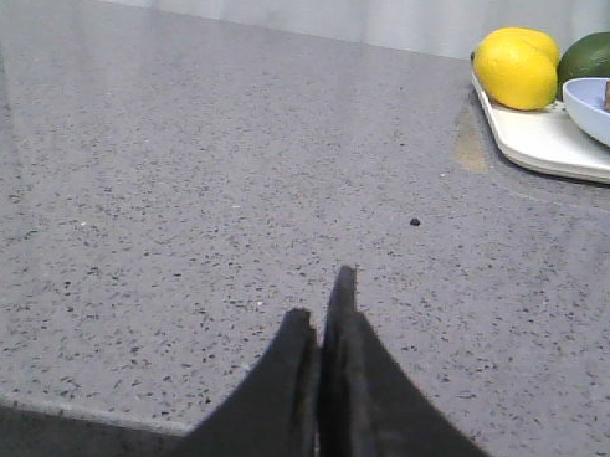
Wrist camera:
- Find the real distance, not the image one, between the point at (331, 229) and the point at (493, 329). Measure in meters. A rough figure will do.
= 0.10
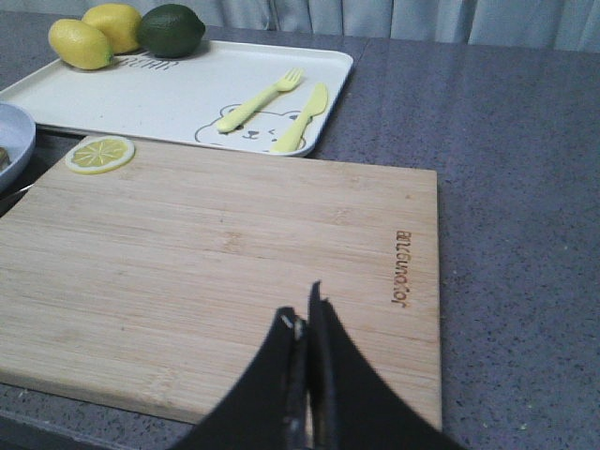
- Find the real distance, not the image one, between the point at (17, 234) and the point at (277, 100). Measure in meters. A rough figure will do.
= 0.30
